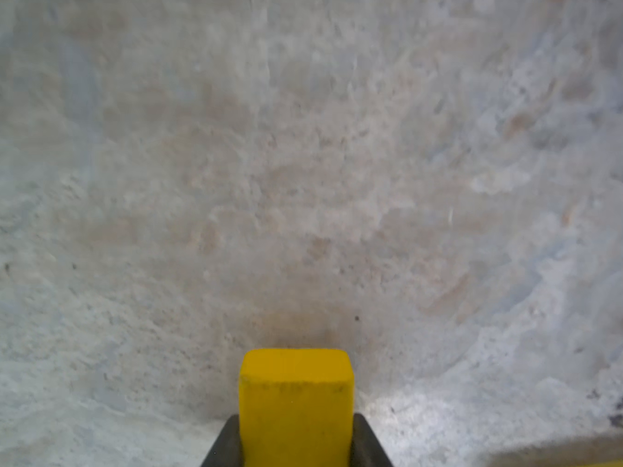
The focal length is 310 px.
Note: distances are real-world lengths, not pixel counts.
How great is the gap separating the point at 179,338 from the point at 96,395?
3.3cm

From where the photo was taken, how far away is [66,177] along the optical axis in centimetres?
8.5

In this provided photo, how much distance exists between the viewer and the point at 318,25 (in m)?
0.083

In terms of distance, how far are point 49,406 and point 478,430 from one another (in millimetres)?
139

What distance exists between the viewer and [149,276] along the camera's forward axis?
89 millimetres

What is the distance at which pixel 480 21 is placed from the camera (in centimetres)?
8.5

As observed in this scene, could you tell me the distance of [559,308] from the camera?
9.6 cm

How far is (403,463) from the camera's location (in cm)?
10.1

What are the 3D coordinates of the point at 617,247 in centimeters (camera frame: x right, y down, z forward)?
(8.8, 0.4, 9.4)

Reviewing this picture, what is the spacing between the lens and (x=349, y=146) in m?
0.087

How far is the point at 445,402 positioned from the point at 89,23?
143mm

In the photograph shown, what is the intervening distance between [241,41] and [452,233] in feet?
0.249

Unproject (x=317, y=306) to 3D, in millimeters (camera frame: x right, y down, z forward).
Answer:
(1, 21, 93)

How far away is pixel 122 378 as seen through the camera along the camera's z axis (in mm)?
93

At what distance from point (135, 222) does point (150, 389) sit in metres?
0.050

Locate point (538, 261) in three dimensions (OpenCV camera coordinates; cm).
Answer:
(6.6, 0.8, 9.4)

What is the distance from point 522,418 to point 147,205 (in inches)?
5.16

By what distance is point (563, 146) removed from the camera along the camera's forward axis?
9.0 cm
